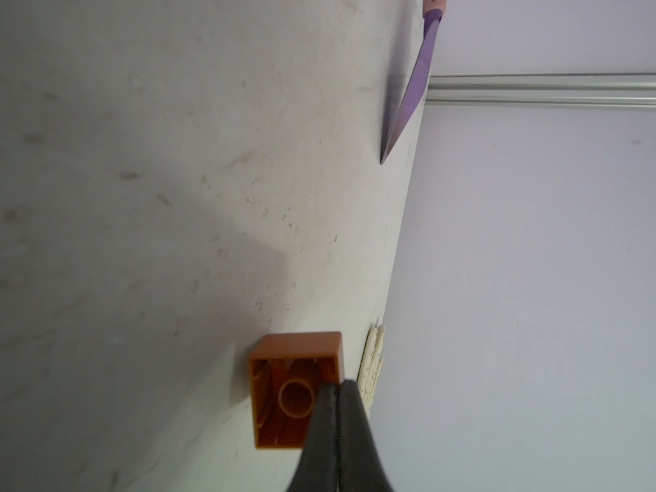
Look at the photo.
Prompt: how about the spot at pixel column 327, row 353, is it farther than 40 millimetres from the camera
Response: yep

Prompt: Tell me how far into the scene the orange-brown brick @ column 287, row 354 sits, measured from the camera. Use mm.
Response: 96 millimetres from the camera.

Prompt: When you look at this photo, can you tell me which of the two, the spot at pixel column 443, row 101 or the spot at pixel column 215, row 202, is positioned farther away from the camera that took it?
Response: The spot at pixel column 443, row 101, it's more distant.

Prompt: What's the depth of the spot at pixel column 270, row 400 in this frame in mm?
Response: It's about 107 millimetres away.

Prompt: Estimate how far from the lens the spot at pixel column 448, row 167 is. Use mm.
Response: I'd estimate 458 millimetres.

